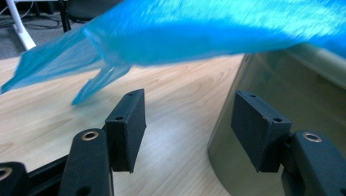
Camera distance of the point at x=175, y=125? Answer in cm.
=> About 29.4 centimetres from the camera.
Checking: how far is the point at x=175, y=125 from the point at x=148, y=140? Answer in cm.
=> Around 5.5 centimetres.
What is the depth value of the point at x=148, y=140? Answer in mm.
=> Roughly 263 millimetres.
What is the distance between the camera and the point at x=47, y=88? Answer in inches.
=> Roughly 11.7 inches.
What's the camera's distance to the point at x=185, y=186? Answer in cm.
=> I'd say 22.5 centimetres.
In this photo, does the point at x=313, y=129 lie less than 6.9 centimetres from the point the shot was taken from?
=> No.
